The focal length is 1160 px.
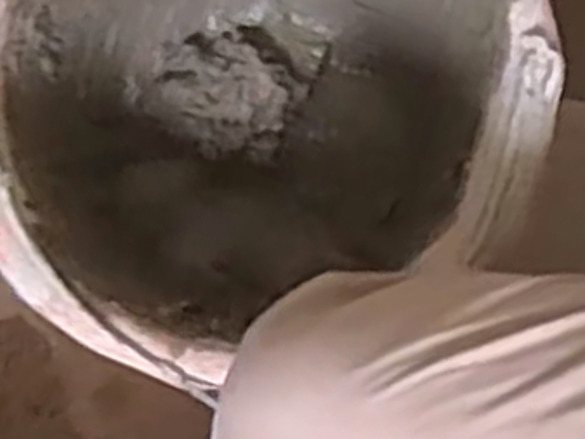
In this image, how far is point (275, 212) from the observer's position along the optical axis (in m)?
0.618

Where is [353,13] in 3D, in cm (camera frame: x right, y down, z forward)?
(3.2, -10.8, 60.7)

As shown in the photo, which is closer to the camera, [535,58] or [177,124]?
[535,58]

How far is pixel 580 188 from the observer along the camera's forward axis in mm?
629

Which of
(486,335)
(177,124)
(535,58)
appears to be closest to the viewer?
(486,335)

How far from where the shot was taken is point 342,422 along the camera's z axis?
14.16 inches

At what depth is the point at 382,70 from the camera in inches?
24.75

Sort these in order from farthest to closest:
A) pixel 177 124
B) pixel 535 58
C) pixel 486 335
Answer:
pixel 177 124, pixel 535 58, pixel 486 335

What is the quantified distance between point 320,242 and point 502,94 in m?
0.156

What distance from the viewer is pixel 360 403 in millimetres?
361

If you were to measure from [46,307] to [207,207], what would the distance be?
16.0cm

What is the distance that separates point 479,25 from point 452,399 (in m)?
0.213

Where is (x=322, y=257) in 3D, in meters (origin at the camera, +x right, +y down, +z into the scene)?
(0.016, 0.020, 0.611)

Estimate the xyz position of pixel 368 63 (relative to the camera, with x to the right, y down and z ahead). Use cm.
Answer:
(4.1, -8.5, 62.8)

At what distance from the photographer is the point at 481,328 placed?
374mm

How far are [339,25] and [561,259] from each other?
6.73 inches

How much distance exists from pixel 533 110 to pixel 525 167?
2.4 cm

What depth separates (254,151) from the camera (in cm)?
62.2

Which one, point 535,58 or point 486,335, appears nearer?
point 486,335

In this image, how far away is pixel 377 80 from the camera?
633mm

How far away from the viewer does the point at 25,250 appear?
0.470m

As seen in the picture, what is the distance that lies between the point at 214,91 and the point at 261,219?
0.073m
